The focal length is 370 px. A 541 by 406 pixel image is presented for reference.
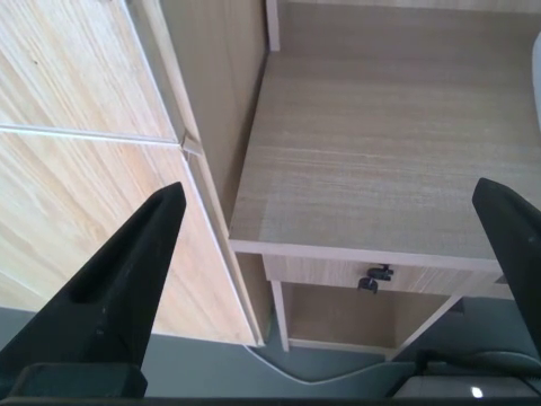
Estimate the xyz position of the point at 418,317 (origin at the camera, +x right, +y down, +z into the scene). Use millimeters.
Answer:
(293, 227, 715)

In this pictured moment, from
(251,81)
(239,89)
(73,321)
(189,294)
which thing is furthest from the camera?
(189,294)

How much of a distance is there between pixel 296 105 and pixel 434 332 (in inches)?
32.87

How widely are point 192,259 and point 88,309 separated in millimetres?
463

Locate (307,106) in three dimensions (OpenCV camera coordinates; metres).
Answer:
(0.051, -0.130, 0.508)

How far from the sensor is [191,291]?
0.656m

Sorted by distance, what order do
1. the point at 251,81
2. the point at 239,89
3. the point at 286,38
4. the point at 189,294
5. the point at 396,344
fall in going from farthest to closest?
the point at 396,344 > the point at 189,294 > the point at 286,38 > the point at 251,81 > the point at 239,89

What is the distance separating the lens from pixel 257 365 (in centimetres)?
99.5

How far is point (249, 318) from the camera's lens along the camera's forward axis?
0.774 meters

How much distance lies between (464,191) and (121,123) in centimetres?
36.7

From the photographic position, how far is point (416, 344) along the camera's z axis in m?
1.008

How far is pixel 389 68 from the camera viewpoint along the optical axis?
0.549 metres

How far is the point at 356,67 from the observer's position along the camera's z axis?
1.812 feet

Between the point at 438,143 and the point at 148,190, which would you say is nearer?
the point at 148,190

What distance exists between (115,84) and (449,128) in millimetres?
399

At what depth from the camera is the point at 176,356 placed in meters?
1.018

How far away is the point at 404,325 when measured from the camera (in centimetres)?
81.7

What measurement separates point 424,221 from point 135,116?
12.02 inches

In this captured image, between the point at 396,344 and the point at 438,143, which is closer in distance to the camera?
the point at 438,143

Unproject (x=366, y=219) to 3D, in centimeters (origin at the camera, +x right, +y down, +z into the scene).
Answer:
(10.7, 1.9, 40.5)

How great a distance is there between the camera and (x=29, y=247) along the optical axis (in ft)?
1.965

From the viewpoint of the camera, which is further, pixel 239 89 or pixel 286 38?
pixel 286 38

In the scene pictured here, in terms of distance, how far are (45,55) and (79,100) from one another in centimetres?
4.0
